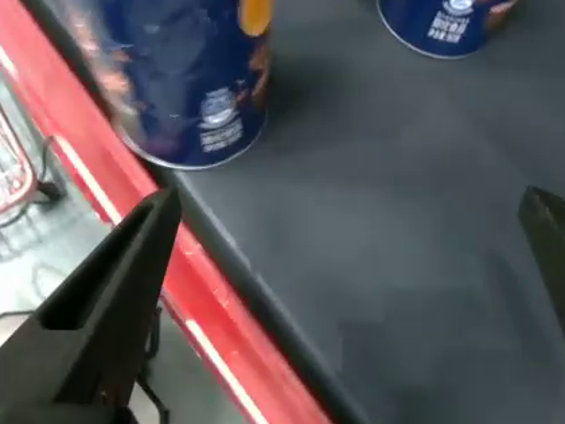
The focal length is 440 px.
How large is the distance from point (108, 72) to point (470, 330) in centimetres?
16.2

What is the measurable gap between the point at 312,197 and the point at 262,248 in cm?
3.1

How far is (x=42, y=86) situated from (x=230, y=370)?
0.539 feet

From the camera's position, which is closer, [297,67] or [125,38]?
[125,38]

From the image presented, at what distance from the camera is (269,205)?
185 mm

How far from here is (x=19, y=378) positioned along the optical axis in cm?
6.9

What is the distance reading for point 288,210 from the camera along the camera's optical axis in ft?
0.606

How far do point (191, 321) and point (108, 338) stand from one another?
0.114m

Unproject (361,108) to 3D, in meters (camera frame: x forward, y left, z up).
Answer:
(0.208, -0.038, 0.049)

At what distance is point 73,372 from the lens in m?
0.070

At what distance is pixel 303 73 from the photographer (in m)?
0.213

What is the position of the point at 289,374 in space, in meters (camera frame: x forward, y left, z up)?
(0.163, -0.003, -0.060)

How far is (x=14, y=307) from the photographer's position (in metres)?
1.046

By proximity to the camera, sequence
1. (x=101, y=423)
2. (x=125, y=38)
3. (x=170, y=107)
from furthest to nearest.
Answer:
(x=170, y=107), (x=125, y=38), (x=101, y=423)

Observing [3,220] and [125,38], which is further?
[3,220]

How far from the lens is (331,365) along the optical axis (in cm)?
16.4

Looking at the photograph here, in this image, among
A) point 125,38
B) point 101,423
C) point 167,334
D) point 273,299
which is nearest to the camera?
point 101,423

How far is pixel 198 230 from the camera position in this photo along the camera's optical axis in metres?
0.184

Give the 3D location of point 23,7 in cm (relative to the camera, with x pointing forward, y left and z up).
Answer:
(21.6, 12.1, 9.6)

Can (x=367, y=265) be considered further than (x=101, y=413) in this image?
Yes

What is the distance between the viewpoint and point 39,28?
0.212 metres

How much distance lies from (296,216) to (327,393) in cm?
7.0

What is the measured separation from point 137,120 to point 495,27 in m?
0.180
